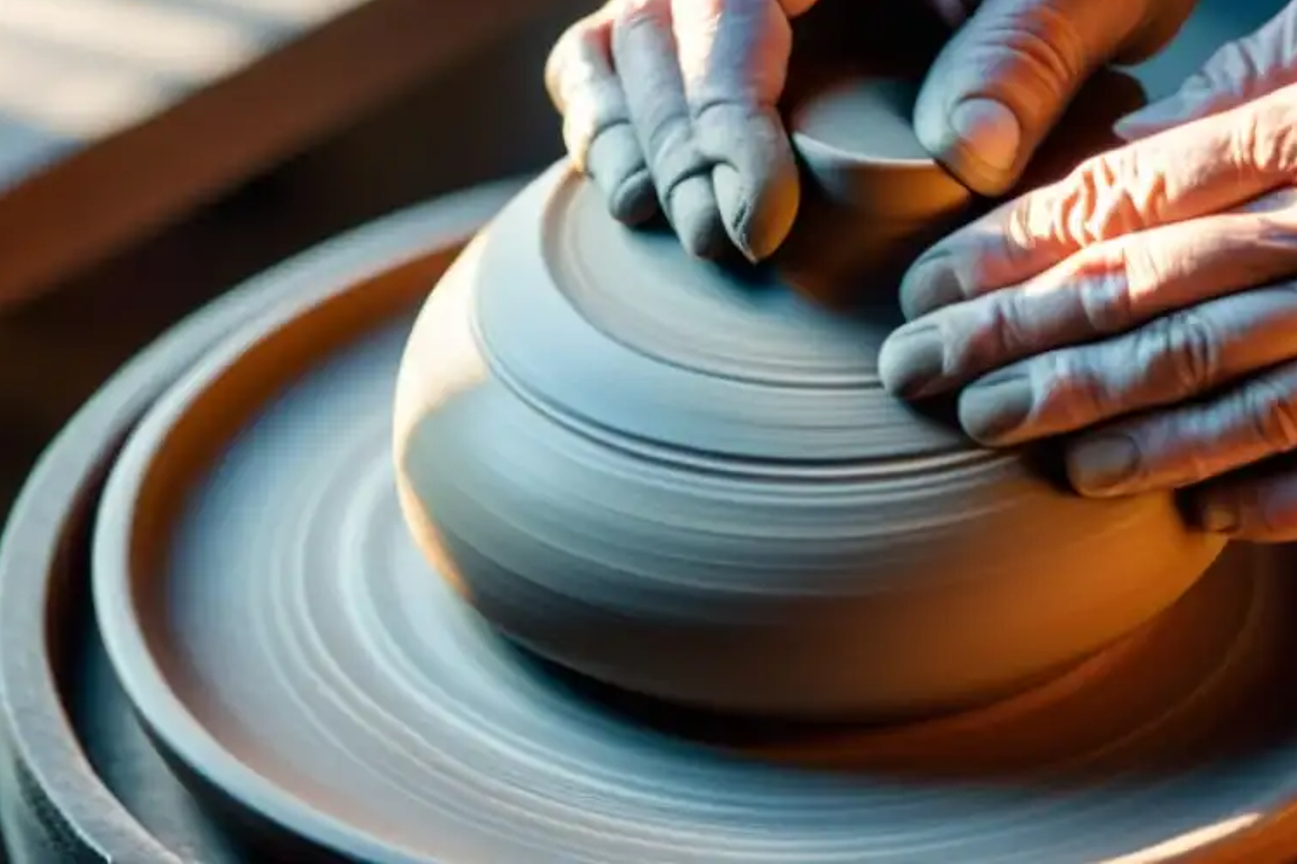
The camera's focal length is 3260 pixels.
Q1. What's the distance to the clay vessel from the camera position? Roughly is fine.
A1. 645 mm

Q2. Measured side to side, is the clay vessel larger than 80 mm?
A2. yes

